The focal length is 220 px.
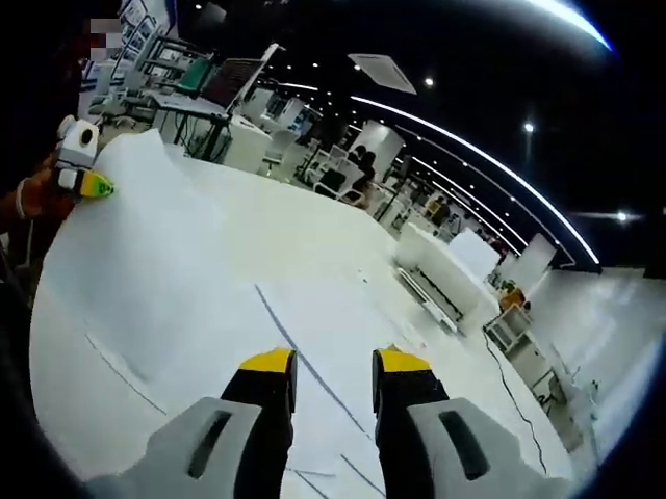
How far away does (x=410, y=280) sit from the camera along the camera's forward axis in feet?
2.068

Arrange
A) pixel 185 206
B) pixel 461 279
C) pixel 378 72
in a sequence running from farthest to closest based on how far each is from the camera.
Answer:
pixel 378 72
pixel 461 279
pixel 185 206

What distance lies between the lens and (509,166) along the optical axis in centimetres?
272.5

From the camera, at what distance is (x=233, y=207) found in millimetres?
435

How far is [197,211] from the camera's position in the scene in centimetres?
34.6

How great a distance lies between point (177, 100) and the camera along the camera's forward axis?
490mm

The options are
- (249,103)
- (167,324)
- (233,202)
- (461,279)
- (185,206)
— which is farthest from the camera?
(249,103)

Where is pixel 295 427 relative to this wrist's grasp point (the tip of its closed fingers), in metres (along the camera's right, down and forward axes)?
(-0.048, 0.113, 0.030)

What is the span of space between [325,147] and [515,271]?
211.57 inches

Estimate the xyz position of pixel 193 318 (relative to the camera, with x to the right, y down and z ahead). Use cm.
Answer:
(-15.2, 7.2, 19.4)

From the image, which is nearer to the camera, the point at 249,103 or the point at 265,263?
the point at 265,263

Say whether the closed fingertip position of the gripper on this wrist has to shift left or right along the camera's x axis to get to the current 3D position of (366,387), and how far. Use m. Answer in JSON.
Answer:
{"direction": "right", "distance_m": 0.032}

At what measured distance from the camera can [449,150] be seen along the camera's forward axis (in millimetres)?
4558

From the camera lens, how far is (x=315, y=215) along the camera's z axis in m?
0.682

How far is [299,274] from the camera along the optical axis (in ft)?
1.243

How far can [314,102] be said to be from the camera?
4907 mm

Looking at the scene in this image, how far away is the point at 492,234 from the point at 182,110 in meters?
6.617

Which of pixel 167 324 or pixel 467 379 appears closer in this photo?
pixel 167 324

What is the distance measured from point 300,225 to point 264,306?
0.316m

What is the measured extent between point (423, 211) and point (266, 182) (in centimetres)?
557.7

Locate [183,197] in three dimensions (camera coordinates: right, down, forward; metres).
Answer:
(-0.299, -0.110, 0.352)

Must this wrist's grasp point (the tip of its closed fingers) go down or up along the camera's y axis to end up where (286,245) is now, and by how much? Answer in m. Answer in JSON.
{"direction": "up", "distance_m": 0.069}

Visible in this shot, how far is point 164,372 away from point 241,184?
53.9cm

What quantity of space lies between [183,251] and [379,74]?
373.1cm

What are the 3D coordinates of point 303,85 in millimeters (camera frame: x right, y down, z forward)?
(-825, -4536, 4650)

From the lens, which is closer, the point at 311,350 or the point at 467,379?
the point at 311,350

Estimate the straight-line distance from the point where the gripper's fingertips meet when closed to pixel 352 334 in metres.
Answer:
0.211
